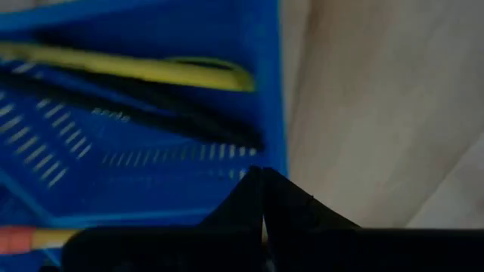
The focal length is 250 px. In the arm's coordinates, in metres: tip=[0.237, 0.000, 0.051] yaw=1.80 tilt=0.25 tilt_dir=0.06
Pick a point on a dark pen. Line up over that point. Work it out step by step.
Dark pen: at (160, 121)
Where the gripper would land: (263, 110)
Offset right in the image: about -0.065 m
Offset up in the image: about 0.001 m
Image right, in the arm's axes = (cos(yaw), sin(yaw)) = (cos(1.80), sin(1.80)) = (-0.227, 0.974)
Image up, in the arm's axes = (-sin(yaw), cos(yaw)) = (-0.974, -0.227)
Move = offset right * image right + offset up * image up = -0.065 * (-0.227, 0.974) + 0.001 * (-0.974, -0.227) = (0.014, -0.064) m
Goal = tip + move = (0.237, 0.000) + (0.014, -0.064) = (0.251, -0.064) m
Distance to move = sqrt(0.014^2 + (-0.064)^2) = 0.066 m
Already lined up (within 0.02 m)? 0.066 >= 0.02, so no
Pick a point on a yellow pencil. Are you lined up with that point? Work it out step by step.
Yellow pencil: at (129, 69)
Where the gripper would land: (263, 110)
Offset right in the image: about -0.072 m
Offset up in the image: about 0.036 m
Image right, in the arm's axes = (cos(yaw), sin(yaw)) = (cos(1.80), sin(1.80)) = (-0.227, 0.974)
Image up, in the arm's axes = (-sin(yaw), cos(yaw)) = (-0.974, -0.227)
Move = offset right * image right + offset up * image up = -0.072 * (-0.227, 0.974) + 0.036 * (-0.974, -0.227) = (-0.019, -0.078) m
Goal = tip + move = (0.237, 0.000) + (-0.019, -0.078) = (0.218, -0.078) m
Distance to move = sqrt((-0.019)^2 + (-0.078)^2) = 0.080 m
Lined up (within 0.02 m)? 0.080 >= 0.02, so no
